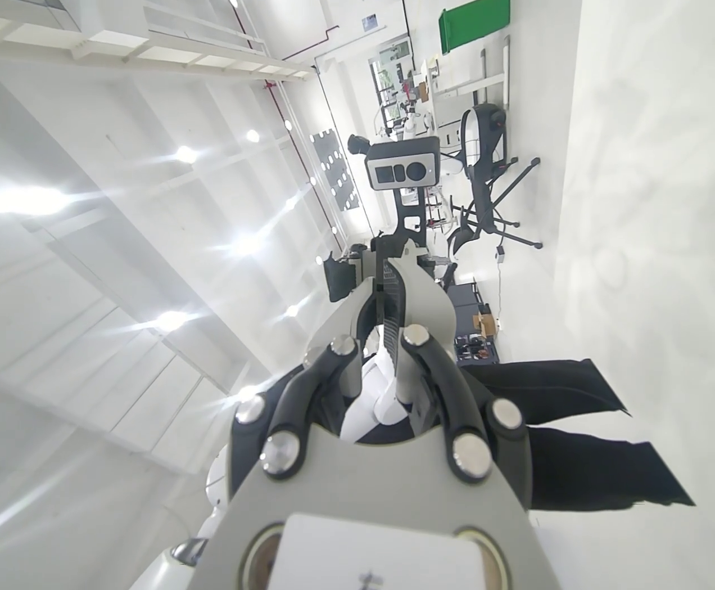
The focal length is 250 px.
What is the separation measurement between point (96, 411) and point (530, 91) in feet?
16.20

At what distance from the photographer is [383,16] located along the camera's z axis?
4472 mm

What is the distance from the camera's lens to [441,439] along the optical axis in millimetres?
64

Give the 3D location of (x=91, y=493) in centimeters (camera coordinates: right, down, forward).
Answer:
(-269.2, 200.4, 295.1)

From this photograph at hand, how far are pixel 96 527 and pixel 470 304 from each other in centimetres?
553.9

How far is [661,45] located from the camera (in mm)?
132

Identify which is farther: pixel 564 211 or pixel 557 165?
pixel 557 165

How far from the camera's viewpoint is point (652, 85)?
145mm

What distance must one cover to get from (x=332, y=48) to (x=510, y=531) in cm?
717.5

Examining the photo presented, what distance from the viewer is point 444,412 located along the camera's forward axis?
69mm

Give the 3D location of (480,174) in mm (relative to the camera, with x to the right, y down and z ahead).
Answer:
(1145, -1119, 2134)

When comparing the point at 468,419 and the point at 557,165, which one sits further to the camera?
the point at 557,165

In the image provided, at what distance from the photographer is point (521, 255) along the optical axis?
2.34 meters

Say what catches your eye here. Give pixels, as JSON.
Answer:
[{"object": "zip tie", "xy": [383, 296]}]

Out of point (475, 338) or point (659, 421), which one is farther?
point (475, 338)

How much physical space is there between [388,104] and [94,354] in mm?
6446

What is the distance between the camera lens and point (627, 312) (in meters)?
0.22

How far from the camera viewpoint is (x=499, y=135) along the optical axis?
1.98m
